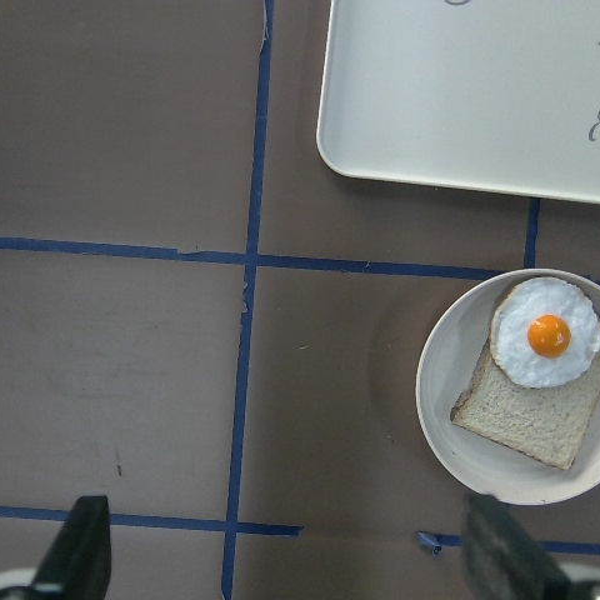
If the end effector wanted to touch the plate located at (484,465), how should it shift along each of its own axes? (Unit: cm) Right 20.3 centimeters, down 12.0 centimeters, forward 33.1 centimeters.
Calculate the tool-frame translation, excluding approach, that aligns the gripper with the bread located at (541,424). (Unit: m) Right 0.247 meters, down 0.081 meters.
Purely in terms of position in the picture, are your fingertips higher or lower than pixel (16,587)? Higher.
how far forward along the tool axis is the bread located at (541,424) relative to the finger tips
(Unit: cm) 32.2 centimeters.
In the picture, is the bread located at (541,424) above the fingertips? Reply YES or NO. YES.
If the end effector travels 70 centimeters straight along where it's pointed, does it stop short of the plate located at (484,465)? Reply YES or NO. NO.
